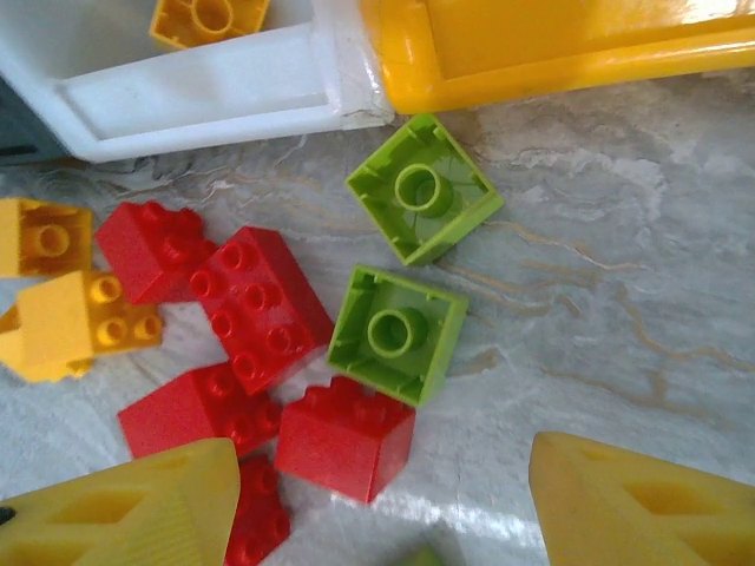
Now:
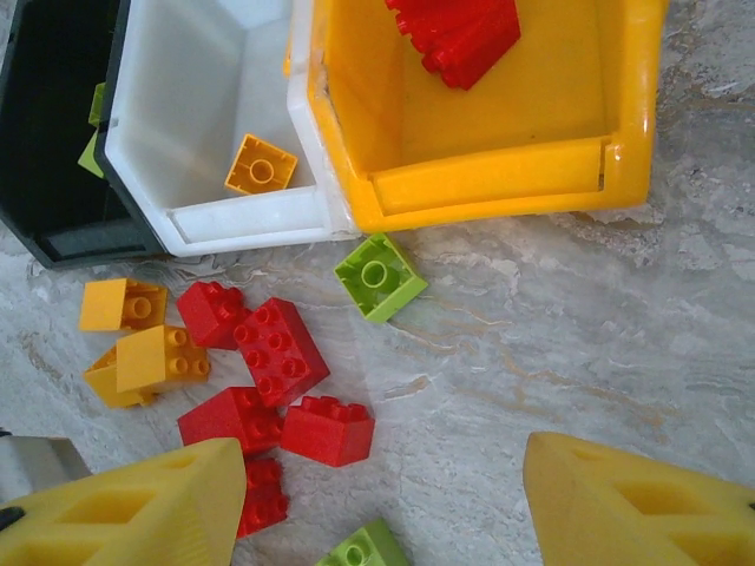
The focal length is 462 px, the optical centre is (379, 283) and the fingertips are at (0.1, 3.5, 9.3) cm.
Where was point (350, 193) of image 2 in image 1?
[381, 35]
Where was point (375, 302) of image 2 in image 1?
[418, 234]
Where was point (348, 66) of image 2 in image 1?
out of view
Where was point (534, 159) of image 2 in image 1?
out of view
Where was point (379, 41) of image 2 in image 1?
out of view
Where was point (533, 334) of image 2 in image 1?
[688, 286]
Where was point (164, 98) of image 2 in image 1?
out of view
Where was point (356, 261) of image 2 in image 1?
[383, 164]
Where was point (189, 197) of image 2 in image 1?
[93, 60]
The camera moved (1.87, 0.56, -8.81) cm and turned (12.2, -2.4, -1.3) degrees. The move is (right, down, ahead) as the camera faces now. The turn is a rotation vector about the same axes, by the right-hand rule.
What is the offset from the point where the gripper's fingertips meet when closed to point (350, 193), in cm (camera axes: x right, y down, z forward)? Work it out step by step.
In image 1: (381, 35)
Lens distortion: small
Without the rotation = (381, 35) rotated by (-12.2, 2.4, 1.3) degrees = (404, 150)
Parallax in x = 404 − 350 = 54 px
Pixels from centre = 404 − 379 = 25 px
Depth = (focal length × move right − pixels from centre × move ahead) ÷ parallax = (462 × 1.87 − 25 × (-8.81)) ÷ 54 = (863.94 − (-220.25)) ÷ 54 = 1084.19 ÷ 54 = 20.1 cm
Right of the camera = (x − centre x) × depth ÷ focal length = (350 − 379) × 20.1 ÷ 462 = -1.3 cm
Down from the camera = (y − centre y) × depth ÷ focal length = (193 − 283) × 20.1 ÷ 462 = -3.9 cm
Offset = (right, down, depth) − fingertips = (-1.3, -3.9, 20.1) − (0.1, 3.5, 9.3) = (-1.4, -7.4, 10.8) cm
Is that point where the fingertips would close? no
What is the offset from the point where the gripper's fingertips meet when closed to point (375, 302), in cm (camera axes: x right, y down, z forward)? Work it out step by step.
In image 1: (418, 234)
Lens distortion: small
Without the rotation = (418, 234) rotated by (-12.2, 2.4, 1.3) degrees = (438, 334)
Parallax in x = 438 − 375 = 63 px
Pixels from centre = 438 − 379 = 59 px
Depth = (focal length × move right − pixels from centre × move ahead) ÷ parallax = (462 × 1.87 − 59 × (-8.81)) ÷ 63 = (863.94 − (-519.79)) ÷ 63 = 1383.73 ÷ 63 = 22.0 cm
Right of the camera = (x − centre x) × depth ÷ focal length = (375 − 379) × 22.0 ÷ 462 = -0.2 cm
Down from the camera = (y − centre y) × depth ÷ focal length = (302 − 283) × 22.0 ÷ 462 = 0.9 cm
Offset = (right, down, depth) − fingertips = (-0.2, 0.9, 22.0) − (0.1, 3.5, 9.3) = (-0.3, -2.6, 12.7) cm
Is that point where the fingertips would close? no
